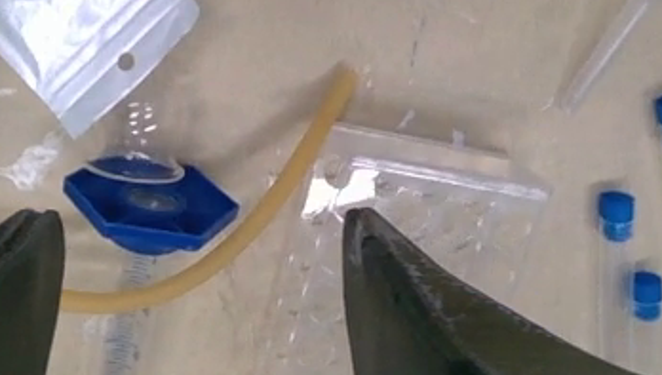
(1) Which is nearest the camera out of point (476,335) and point (295,334)?
Solution: Point (476,335)
(2) Point (130,122) vs point (413,337): is the first one farther from the camera?
Solution: Yes
(3) How far back from the lens is point (297,31)? (in centimeters)
Solution: 28.6 cm
